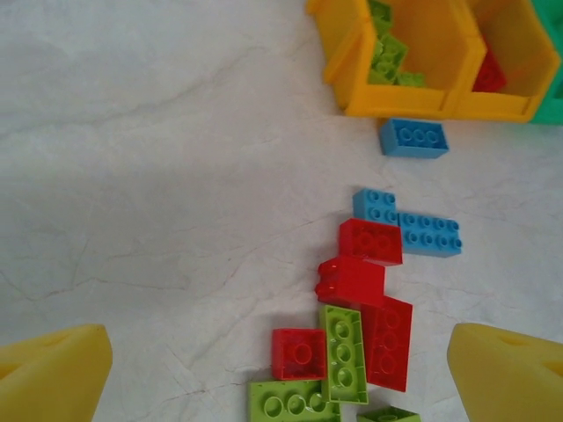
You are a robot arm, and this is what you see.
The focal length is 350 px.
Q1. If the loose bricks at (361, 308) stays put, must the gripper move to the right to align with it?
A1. yes

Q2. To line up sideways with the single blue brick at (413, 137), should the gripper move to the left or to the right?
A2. right

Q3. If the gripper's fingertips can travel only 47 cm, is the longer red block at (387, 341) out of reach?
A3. no

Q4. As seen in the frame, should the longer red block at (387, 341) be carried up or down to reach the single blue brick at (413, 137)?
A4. up

